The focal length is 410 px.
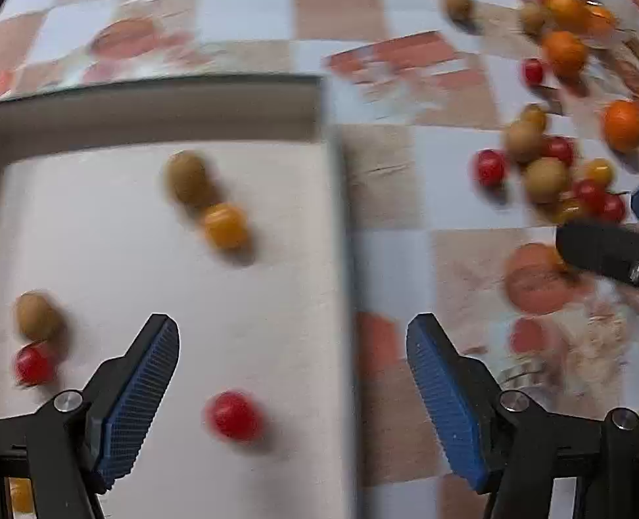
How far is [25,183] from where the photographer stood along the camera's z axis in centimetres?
18.5

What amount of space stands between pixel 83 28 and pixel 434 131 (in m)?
0.25

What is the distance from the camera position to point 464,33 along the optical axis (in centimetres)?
24.3

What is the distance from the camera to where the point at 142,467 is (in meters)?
0.16

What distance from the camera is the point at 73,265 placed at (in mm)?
178

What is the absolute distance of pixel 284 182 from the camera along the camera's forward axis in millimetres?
201

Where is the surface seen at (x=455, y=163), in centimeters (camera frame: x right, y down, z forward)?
(7.8, -5.3, 21.6)

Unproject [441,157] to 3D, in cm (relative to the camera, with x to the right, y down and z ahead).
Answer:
(6.9, -5.6, 21.5)

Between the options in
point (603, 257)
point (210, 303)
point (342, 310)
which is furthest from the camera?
point (210, 303)

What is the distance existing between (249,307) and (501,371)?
0.430ft

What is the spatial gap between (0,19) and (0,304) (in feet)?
0.82

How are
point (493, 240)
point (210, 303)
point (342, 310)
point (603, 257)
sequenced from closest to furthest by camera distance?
point (603, 257), point (342, 310), point (210, 303), point (493, 240)

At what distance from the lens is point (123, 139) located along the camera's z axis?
7.77 inches

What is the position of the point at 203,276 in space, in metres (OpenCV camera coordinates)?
(-0.054, 0.009, 0.184)

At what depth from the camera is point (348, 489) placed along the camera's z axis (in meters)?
0.14

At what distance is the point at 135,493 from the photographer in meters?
0.15

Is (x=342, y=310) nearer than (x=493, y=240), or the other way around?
(x=342, y=310)

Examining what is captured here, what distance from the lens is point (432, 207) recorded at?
208mm

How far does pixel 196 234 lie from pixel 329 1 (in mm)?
184

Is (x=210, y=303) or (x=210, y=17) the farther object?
(x=210, y=17)

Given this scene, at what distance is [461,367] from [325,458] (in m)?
0.11

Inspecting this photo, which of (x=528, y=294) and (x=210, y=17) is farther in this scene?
(x=210, y=17)

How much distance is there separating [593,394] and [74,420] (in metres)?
0.25
